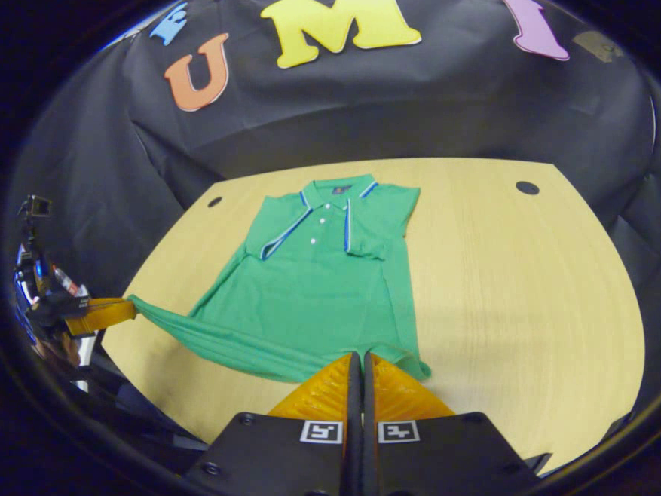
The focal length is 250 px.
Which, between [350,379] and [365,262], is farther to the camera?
[365,262]

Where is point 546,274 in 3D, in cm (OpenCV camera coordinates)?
(29.8, 4.2, 23.5)

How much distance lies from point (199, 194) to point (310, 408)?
3.472ft

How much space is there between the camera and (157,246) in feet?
2.060

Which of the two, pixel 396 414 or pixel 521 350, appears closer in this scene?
pixel 396 414

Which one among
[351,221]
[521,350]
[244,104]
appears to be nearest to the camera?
[521,350]

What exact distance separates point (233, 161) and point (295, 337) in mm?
693

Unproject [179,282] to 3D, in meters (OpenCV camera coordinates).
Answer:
(-0.335, 0.082, 0.453)

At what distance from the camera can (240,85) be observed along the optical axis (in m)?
0.490

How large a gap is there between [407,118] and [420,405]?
599 millimetres

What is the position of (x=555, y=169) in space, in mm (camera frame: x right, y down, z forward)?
(574, -243, 389)

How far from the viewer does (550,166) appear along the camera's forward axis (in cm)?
39.9

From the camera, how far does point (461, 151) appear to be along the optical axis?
0.504 metres

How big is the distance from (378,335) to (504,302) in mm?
167

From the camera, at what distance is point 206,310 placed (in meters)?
0.365

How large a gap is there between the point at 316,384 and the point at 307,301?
23.4 cm

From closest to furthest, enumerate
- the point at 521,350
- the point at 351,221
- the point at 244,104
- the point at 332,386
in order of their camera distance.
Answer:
the point at 332,386
the point at 521,350
the point at 351,221
the point at 244,104

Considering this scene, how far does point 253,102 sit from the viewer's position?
52.9cm

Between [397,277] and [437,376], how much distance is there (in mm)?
157

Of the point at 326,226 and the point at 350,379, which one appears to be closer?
the point at 350,379

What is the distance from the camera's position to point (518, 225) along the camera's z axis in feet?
1.031

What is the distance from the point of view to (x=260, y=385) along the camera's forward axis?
0.251m

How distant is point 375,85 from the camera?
422 mm
